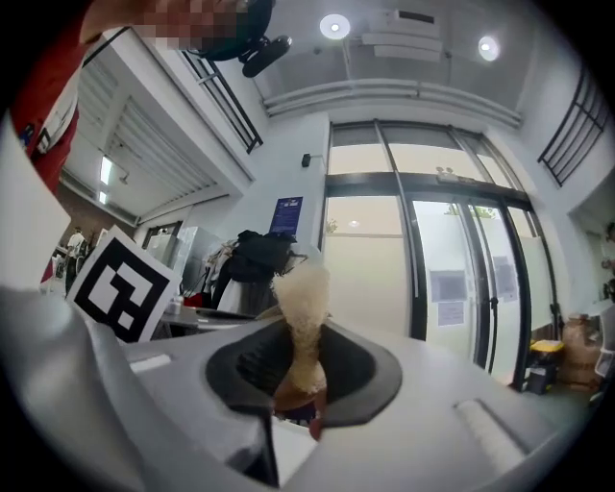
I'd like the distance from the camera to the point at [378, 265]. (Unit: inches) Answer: I'd estimate 53.6 in.
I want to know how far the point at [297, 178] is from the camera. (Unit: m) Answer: Its depth is about 1.622 m.
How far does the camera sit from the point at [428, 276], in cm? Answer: I'd estimate 115.4 cm.
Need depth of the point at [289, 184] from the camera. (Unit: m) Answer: The depth is 1.607 m.
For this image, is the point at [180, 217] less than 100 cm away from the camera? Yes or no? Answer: no
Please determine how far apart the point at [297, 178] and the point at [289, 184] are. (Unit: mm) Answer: Roughly 128 mm.
